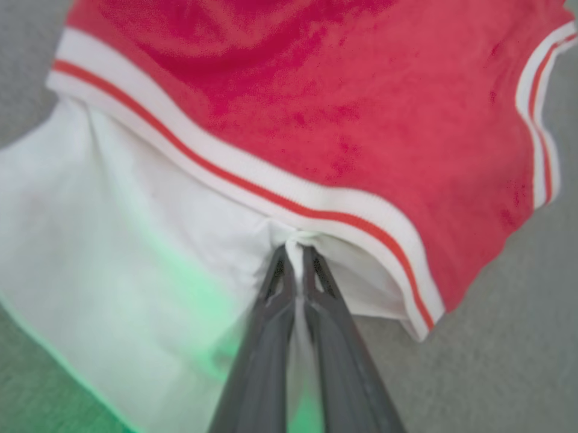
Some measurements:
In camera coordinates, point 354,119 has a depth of 139 mm.
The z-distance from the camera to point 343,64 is 145 mm.
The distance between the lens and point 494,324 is 124 mm.
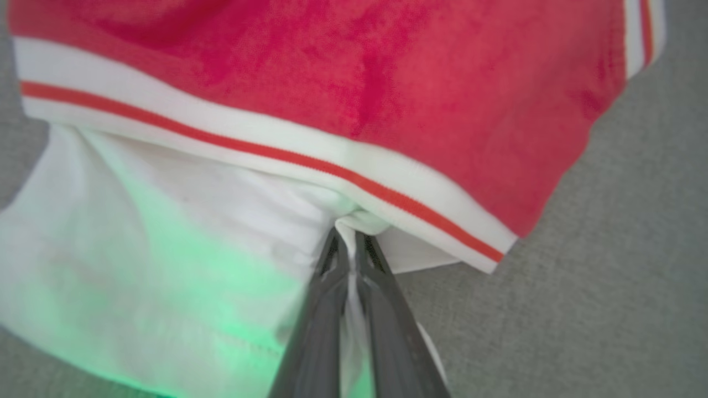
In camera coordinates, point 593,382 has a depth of 89 mm.
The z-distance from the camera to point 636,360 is 91 mm.
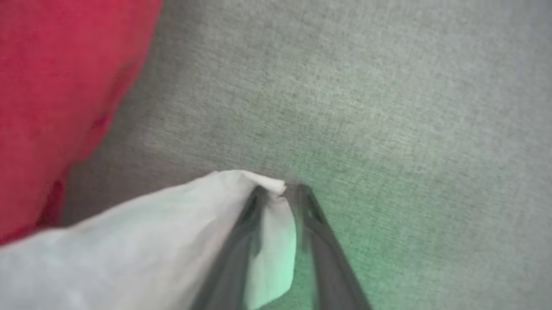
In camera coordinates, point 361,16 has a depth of 86 mm.
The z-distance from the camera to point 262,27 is 84 mm.
